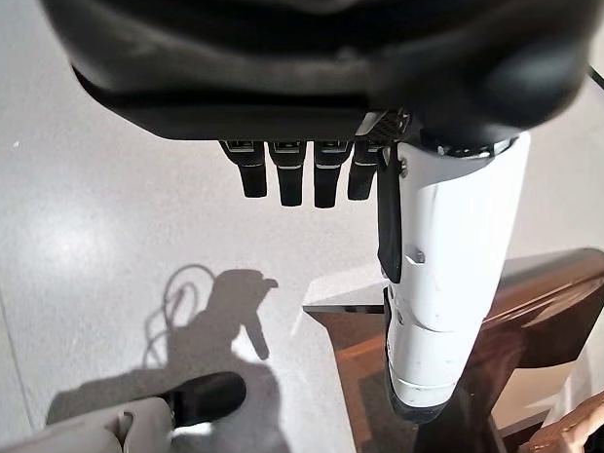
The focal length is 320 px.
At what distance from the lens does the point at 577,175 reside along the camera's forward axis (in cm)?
93.3

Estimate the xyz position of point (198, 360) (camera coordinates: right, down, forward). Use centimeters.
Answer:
(-17.6, 22.9, 54.8)

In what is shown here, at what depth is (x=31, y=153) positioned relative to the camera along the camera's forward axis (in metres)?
0.636

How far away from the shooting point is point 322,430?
543 millimetres

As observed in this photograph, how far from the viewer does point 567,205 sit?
877 mm

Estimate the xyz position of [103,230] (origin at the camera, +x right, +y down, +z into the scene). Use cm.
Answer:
(-36.9, 0.7, 60.5)

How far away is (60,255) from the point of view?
57.2cm

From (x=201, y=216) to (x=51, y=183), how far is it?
28.1 cm

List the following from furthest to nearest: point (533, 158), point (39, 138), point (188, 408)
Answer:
point (533, 158), point (39, 138), point (188, 408)

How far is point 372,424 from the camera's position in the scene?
560mm

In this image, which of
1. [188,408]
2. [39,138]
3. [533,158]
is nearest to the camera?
[188,408]

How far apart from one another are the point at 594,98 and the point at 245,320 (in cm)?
143.1

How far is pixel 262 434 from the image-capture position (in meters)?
0.525

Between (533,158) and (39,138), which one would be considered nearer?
(39,138)

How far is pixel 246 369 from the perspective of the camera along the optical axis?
0.556 m

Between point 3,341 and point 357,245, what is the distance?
2.074ft

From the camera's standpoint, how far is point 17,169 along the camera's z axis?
0.618m

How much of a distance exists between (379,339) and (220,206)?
1.376 ft

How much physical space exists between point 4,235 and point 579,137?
152.4cm

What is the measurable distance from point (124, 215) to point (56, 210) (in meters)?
0.113

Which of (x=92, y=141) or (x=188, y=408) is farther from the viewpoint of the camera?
(x=92, y=141)

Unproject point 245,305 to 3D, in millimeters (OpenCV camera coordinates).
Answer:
(-104, 148, 601)
